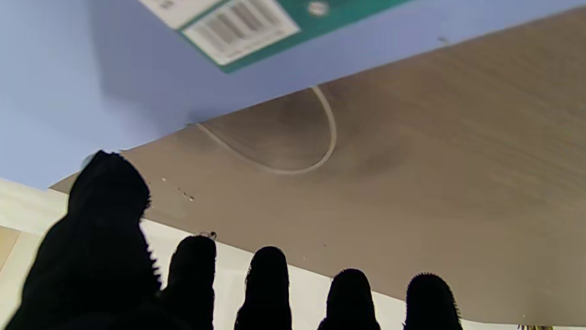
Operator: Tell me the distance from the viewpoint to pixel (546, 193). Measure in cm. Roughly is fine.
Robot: 19 cm or so.
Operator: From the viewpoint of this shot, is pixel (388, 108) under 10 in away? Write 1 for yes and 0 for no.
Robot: 1
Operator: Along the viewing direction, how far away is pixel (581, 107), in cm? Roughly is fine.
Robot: It's roughly 13 cm from the lens.
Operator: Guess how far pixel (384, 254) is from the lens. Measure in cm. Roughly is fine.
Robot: Depth: 35 cm.
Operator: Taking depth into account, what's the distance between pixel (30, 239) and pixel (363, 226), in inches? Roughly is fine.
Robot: It's about 14 in.
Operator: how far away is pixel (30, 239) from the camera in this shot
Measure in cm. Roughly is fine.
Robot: Somewhere near 36 cm.
